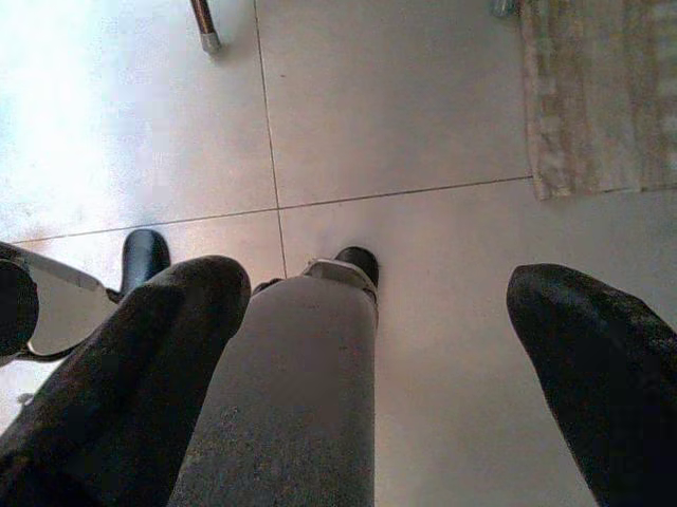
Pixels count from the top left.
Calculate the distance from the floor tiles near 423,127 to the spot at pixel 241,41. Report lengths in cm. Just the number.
28.2

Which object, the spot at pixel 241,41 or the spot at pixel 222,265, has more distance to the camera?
spot at pixel 241,41

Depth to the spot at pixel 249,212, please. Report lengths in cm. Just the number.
60.7

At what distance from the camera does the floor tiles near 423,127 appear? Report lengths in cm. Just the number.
58.6

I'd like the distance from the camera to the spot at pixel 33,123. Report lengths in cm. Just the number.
62.8

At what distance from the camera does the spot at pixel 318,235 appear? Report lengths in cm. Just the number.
60.6

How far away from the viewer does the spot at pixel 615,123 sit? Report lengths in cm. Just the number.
57.5

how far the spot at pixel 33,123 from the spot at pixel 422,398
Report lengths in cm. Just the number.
70.2

